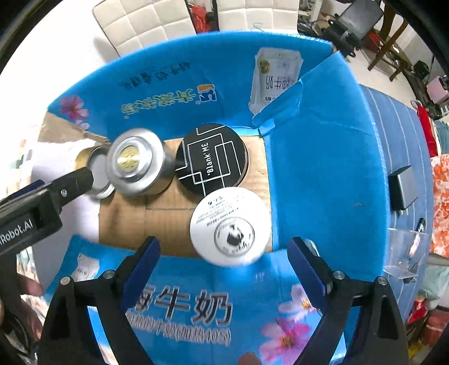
The side of the image the white round tin located at <231, 222> must move toward to reach the silver tin located at <141, 161> is the left.
The way the white round tin located at <231, 222> must go, vertically in the frame, to land at the silver tin located at <141, 161> is up.
